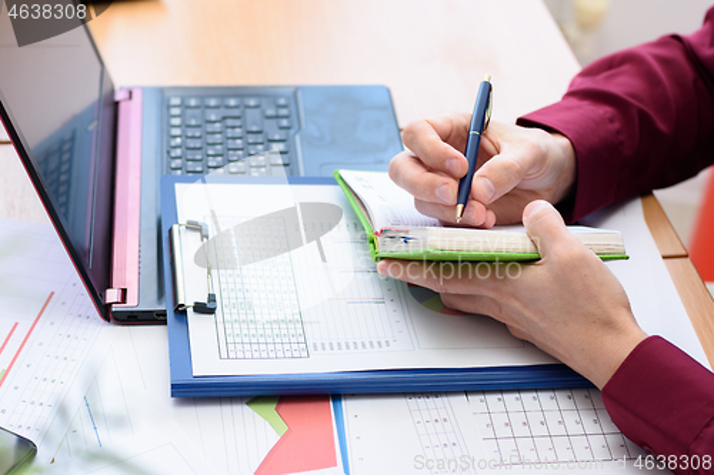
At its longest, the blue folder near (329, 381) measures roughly 27.9 cm.
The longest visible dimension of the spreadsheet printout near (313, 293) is 26.7 cm.
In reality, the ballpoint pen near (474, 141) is 1.0 cm wide.
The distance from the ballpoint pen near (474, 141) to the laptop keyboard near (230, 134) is 22.2 cm.
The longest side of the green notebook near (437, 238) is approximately 18.0 cm.
